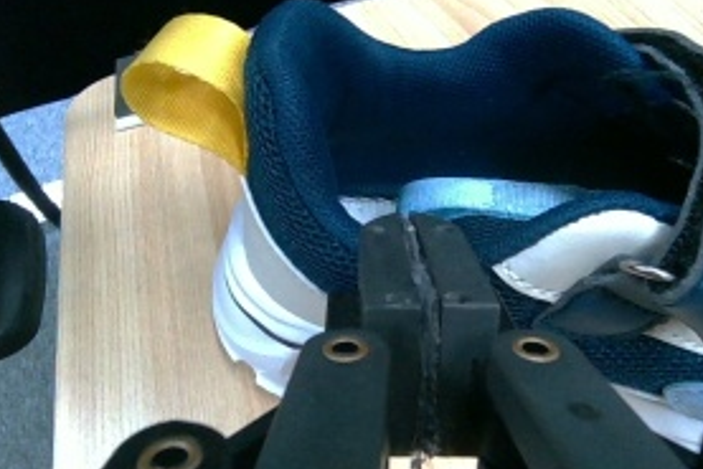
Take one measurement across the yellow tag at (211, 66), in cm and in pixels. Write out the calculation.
Real size ≈ 2.7 cm
Edge pixels: (176, 135), (233, 25)
Size in pixels = √((233 - 176)² + (135 - 25)²) = 124 px
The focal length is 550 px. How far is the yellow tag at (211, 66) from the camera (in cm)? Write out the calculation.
Distance = focal length · real size / size in pixels = 550 · 2.7 / 124 = 12.0 cm
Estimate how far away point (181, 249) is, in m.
0.212
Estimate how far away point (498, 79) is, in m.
0.136
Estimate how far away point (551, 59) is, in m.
0.128
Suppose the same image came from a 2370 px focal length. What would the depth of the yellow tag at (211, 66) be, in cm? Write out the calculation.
Distance = focal length · real size / size in pixels = 2370 · 2.7 / 124 = 51.6 cm
